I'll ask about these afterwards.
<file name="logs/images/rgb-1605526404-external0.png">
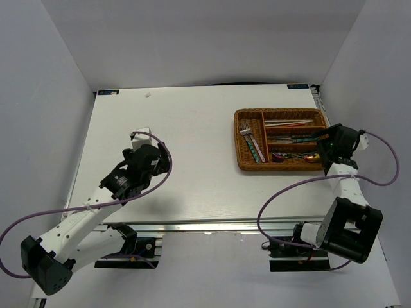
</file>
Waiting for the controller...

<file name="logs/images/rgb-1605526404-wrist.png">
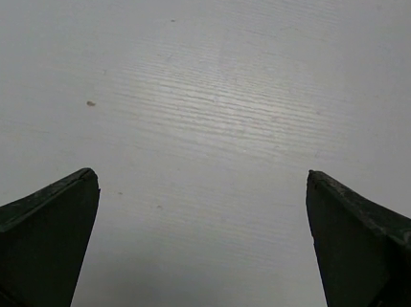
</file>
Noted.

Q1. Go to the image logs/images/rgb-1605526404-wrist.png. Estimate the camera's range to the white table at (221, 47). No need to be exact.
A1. 33cm.

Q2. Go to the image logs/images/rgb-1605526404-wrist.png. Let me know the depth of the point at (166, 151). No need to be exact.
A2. 32cm.

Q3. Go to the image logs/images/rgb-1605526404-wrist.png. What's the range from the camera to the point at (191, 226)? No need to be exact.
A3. 32cm.

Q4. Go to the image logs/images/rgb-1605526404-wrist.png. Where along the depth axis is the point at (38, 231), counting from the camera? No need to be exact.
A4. 10cm.

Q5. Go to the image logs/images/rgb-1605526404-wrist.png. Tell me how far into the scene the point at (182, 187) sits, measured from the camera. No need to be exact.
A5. 32cm.

